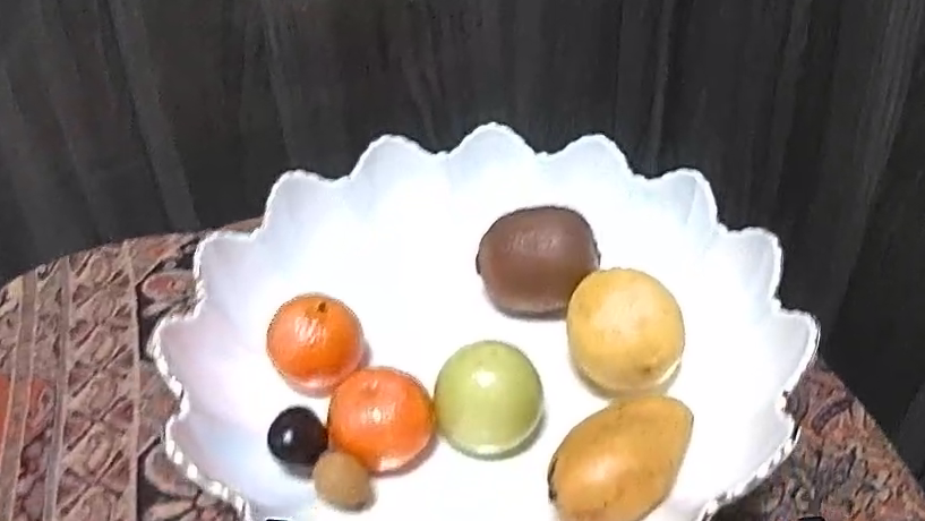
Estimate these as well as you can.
Query: After a left-right flip of the picture, where would the small tan fruit at (343, 480) sit relative to the mango at (621, 463): right or left?
Result: Right
Query: Cropping away the upper part of the picture bit by bit, which of the mango at (621, 463) or the yellow round fruit at (626, 330) is the last to remain?
Result: The mango
Query: In the camera's image, would moving the small tan fruit at (343, 480) straight to the left head it toward the green apple at (488, 398)?
Result: No
Query: After flipping this image so top swaps with bottom, is the yellow round fruit at (626, 330) on the left or right?
Result: Right
